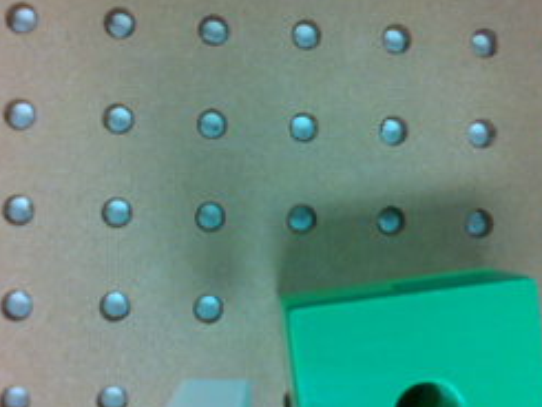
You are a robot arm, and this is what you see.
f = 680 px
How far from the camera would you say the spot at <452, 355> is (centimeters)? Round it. 16 cm
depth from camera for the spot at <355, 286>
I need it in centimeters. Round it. 19 cm
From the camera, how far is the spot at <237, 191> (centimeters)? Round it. 19 cm
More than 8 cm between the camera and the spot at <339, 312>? yes
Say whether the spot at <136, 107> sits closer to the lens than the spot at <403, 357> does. no
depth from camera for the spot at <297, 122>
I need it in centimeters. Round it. 19 cm
